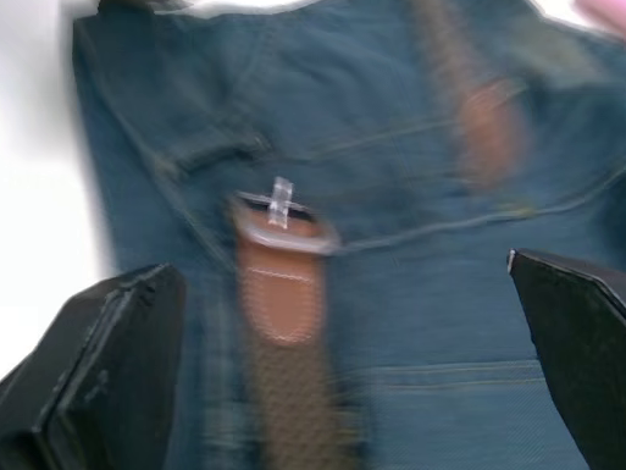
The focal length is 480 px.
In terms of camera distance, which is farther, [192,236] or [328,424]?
[192,236]

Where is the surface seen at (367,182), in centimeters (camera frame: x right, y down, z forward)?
(2.7, -2.6, 24.3)

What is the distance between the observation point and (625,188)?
0.832 feet

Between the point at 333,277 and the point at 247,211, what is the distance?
0.04 meters

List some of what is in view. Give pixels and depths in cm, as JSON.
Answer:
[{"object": "buckle", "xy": [278, 215], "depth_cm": 20.5}]

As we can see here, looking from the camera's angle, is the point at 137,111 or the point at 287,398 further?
the point at 137,111

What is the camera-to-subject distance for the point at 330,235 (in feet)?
0.70

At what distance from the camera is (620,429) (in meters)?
0.07

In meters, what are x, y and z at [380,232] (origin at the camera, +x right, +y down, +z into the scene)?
(0.031, -0.001, 0.222)

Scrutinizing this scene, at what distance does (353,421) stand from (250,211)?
0.09 metres

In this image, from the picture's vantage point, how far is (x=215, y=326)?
171mm

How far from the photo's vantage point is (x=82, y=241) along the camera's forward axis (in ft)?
0.66

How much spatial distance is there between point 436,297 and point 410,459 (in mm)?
69

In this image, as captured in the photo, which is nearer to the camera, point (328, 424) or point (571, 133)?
point (328, 424)

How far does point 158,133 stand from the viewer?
0.23m

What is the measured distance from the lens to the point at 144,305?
76 millimetres

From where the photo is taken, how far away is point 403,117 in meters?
0.28

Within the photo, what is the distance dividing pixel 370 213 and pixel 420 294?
0.154 ft
